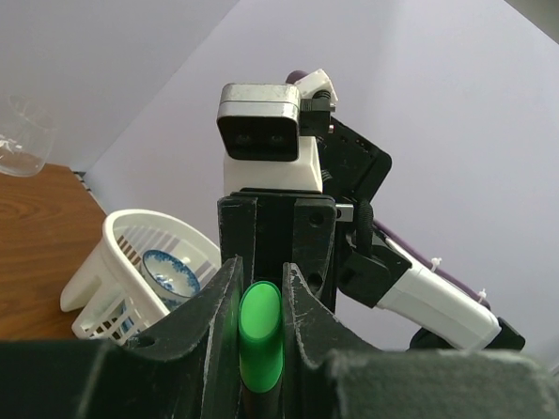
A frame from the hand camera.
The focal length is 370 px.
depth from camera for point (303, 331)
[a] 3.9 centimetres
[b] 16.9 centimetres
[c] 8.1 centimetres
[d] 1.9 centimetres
[c] 8.1 centimetres
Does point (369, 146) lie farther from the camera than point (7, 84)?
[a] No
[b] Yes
[a] No
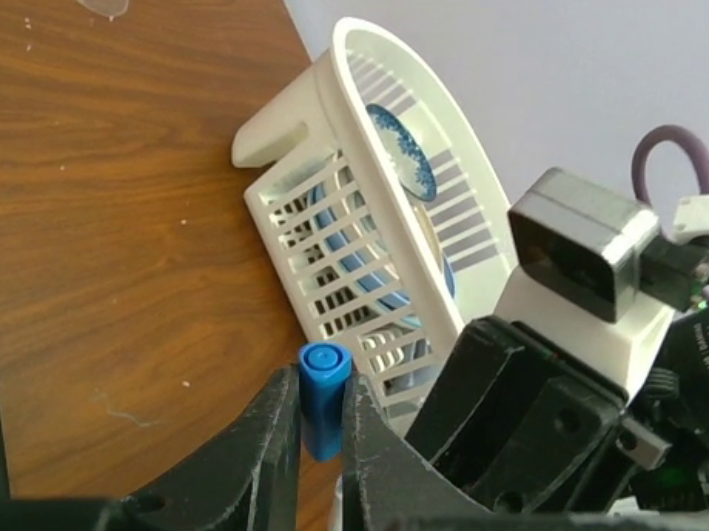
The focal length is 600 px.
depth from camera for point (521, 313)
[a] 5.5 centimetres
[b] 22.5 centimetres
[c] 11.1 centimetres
[b] 22.5 centimetres
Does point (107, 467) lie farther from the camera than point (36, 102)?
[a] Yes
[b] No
[b] No
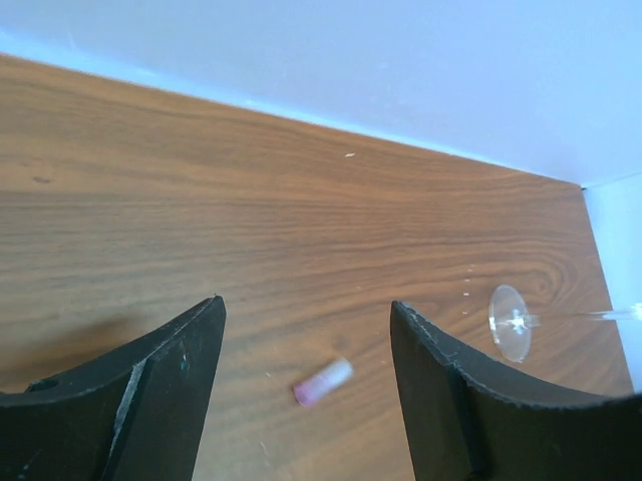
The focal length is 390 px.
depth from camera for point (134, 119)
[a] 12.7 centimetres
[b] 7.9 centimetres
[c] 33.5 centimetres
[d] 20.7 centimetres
[d] 20.7 centimetres
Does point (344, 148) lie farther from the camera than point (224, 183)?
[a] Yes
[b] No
[a] Yes
